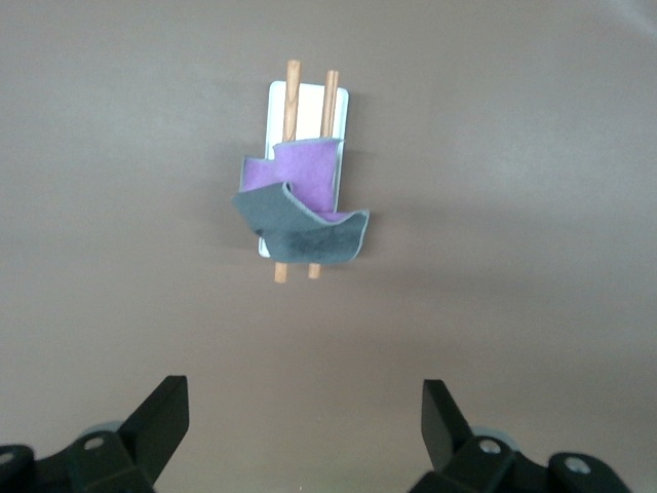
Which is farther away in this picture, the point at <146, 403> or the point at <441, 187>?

point at <441, 187>

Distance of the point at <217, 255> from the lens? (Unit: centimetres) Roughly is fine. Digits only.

58

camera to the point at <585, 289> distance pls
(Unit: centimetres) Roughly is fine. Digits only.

62

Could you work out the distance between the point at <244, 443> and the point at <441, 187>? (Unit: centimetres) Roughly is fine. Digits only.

51

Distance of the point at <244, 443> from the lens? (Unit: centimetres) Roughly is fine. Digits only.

65

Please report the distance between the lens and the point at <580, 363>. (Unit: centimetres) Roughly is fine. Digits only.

64

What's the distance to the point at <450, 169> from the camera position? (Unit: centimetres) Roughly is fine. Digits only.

57

